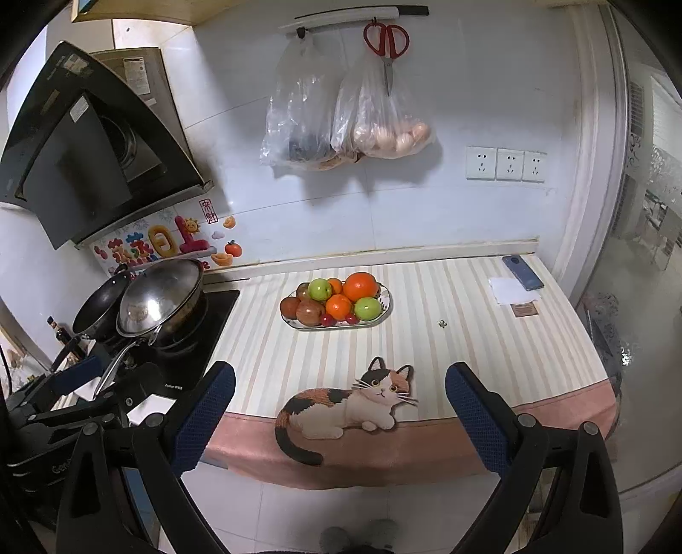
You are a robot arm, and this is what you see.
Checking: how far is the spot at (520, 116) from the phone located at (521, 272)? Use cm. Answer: about 44.3cm
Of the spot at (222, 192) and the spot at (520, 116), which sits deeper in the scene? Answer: the spot at (222, 192)
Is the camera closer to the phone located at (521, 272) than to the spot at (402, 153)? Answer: no
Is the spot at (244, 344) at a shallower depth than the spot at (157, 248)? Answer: yes
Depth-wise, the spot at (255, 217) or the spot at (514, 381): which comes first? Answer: the spot at (514, 381)
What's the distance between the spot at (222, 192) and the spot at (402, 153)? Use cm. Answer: about 49.6cm
